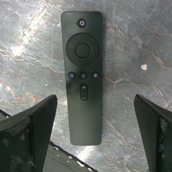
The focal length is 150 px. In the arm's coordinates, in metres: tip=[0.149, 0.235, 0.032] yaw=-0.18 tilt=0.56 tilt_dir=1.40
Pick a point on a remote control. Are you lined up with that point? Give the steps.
Remote control: at (82, 63)
Where the gripper would land: (94, 93)
Gap right in the image ≈ -0.011 m
Gap up in the image ≈ 0.032 m
Image right, in the arm's axes = (cos(yaw), sin(yaw)) = (cos(-0.18), sin(-0.18)) = (0.984, -0.179)
Image up, in the arm's axes = (-sin(yaw), cos(yaw)) = (0.179, 0.984)
Move = gap right * image right + gap up * image up = -0.011 * (0.984, -0.179) + 0.032 * (0.179, 0.984) = (-0.005, 0.033) m
Goal = tip + move = (0.149, 0.235) + (-0.005, 0.033) = (0.144, 0.268) m
Length of the move = sqrt((-0.005)^2 + 0.033^2) = 0.033 m
Lined up (within 0.02 m)? 0.033 >= 0.02, so no
